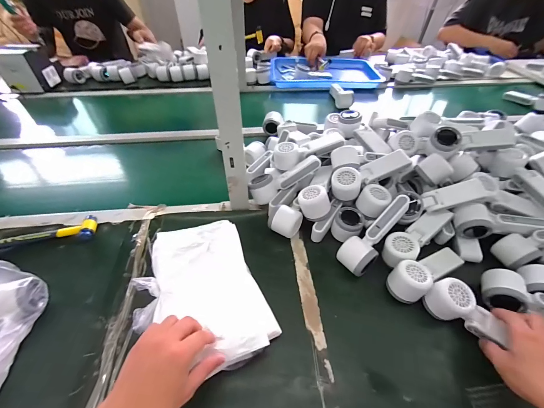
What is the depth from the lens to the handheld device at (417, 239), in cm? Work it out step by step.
Opposite edges: (382, 257), (452, 214)
Actual size across the line of sight ≈ 16.2 cm
Size in pixels = √((452 − 382)² + (257 − 214)²) = 82 px
Focal length ≈ 260 px
Distance from the camera = focal length × actual size ÷ size in pixels = 260 × 16.2 ÷ 82 = 51.4 cm
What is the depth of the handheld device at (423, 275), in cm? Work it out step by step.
Opposite edges: (391, 295), (449, 248)
Actual size across the line of sight ≈ 13.6 cm
Size in pixels = √((449 − 391)² + (295 − 248)²) = 75 px
Distance from the camera = focal length × actual size ÷ size in pixels = 260 × 13.6 ÷ 75 = 47.1 cm
